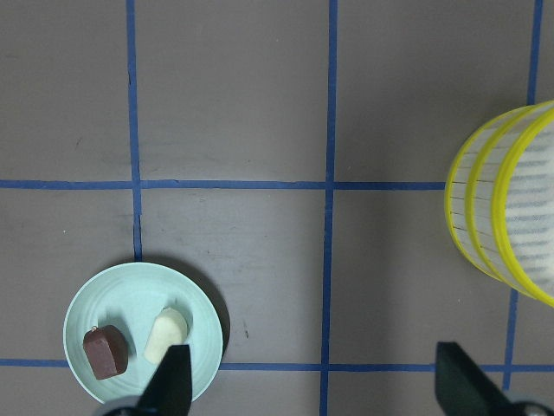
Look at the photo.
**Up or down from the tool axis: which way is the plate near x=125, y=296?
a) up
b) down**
b

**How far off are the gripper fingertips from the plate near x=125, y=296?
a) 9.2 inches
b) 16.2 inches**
b

